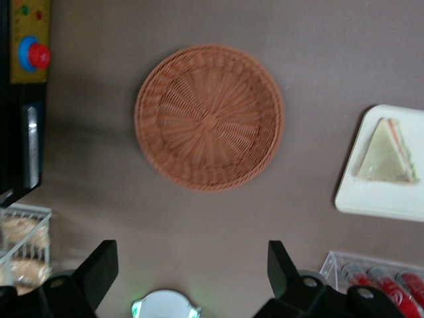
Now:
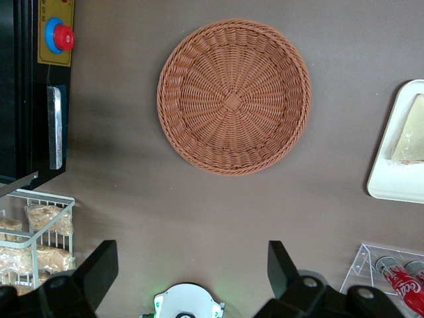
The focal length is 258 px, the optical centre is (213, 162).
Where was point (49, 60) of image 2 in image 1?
[23, 78]
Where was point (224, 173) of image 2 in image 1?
[201, 189]
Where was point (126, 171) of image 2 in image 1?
[104, 184]
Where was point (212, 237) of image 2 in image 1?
[189, 247]
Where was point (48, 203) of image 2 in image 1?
[23, 215]
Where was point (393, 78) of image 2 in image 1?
[359, 102]
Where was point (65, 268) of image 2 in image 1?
[42, 278]
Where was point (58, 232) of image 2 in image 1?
[35, 243]
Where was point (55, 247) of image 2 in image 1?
[31, 258]
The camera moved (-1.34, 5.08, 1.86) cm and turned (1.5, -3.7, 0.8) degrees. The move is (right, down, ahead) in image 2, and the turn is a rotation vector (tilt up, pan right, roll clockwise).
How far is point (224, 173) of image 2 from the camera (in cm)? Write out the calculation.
In image 1: (201, 189)
Lens distortion: small
With the camera's turn undone = (201, 189) rotated by (-1.5, 3.7, -0.8) degrees = (218, 196)
Disparity in y = 196 - 173 = 23 px
Pixels from centre = 196 - 162 = 34 px
Depth = (focal length · move down - pixels from centre · move ahead) / disparity = (258 · 5.08 - 34 · 1.86) / 23 = (1310.64 - 63.24) / 23 = 1247.4 / 23 = 54.2 cm
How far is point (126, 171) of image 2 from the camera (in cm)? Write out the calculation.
In image 1: (104, 184)
Lens distortion: small
With the camera's turn undone = (104, 184) rotated by (-1.5, 3.7, -0.8) degrees = (123, 192)
Disparity in y = 192 - 171 = 21 px
Pixels from centre = 192 - 162 = 30 px
Depth = (focal length · move down - pixels from centre · move ahead) / disparity = (258 · 5.08 - 30 · 1.86) / 21 = (1310.64 - 55.8) / 21 = 1254.84 / 21 = 59.8 cm
